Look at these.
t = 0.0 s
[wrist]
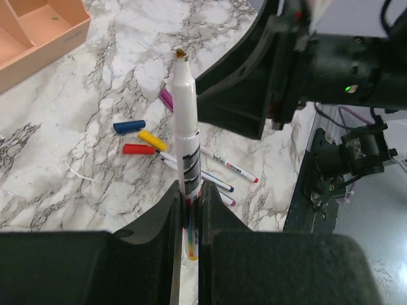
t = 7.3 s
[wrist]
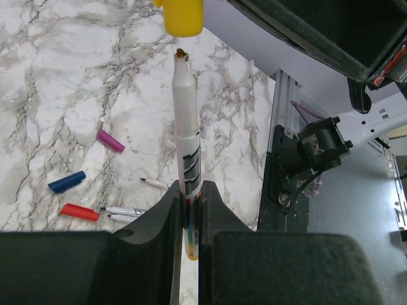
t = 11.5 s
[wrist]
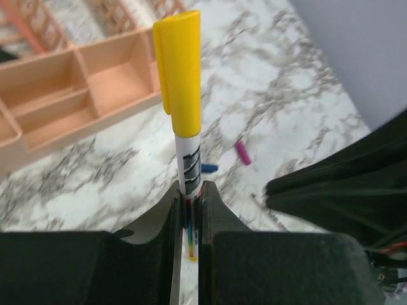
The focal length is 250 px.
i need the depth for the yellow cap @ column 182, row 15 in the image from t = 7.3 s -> 6.7 centimetres.
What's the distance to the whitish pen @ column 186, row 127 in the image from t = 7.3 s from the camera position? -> 9.2 centimetres.
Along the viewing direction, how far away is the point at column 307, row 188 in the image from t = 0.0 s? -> 49.3 centimetres.
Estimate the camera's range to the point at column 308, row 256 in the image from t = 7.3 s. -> 3.2 centimetres.
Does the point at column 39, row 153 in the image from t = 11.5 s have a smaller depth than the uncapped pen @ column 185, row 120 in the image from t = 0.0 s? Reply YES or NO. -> NO.
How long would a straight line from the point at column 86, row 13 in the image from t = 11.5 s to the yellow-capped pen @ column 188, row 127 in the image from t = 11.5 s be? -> 34.0 centimetres.
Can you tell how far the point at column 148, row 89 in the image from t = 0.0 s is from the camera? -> 36.7 centimetres.
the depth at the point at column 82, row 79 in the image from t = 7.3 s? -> 37.6 centimetres.
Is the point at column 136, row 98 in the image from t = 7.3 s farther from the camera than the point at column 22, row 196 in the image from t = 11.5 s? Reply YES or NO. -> YES.
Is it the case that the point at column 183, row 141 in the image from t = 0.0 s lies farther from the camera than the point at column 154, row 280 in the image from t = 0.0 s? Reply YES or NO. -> YES.
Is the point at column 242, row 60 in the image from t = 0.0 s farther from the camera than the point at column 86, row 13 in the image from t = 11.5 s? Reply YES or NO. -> NO.
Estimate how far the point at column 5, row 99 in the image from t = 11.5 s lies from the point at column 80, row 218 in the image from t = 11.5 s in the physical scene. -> 14.6 centimetres.
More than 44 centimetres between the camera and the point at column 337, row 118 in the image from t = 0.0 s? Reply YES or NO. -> YES.
